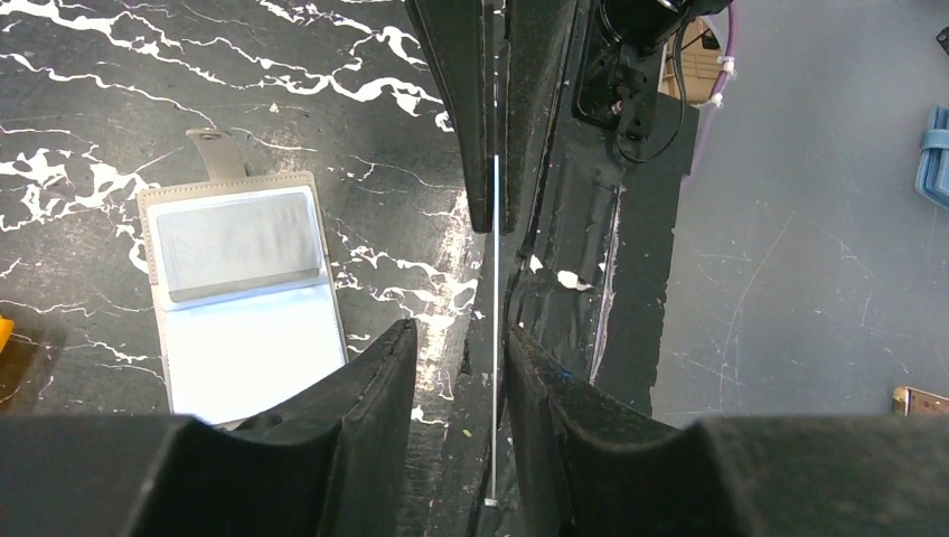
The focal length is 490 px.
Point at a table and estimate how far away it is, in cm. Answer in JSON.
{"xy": [112, 67], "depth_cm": 29.7}
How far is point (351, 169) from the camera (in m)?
0.33
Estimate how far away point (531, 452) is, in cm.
8.9
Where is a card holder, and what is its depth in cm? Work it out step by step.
Position in the image: (240, 302)
Opposite edges: (150, 286), (328, 256)
Apparent size = sqrt((328 - 150)**2 + (286 - 256)**2) = 181 px
True size ~ 10.5 cm
Distance from the camera = focal length * true size / apparent size = 490 * 10.5 / 181 = 28.4 cm
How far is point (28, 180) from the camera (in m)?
0.28
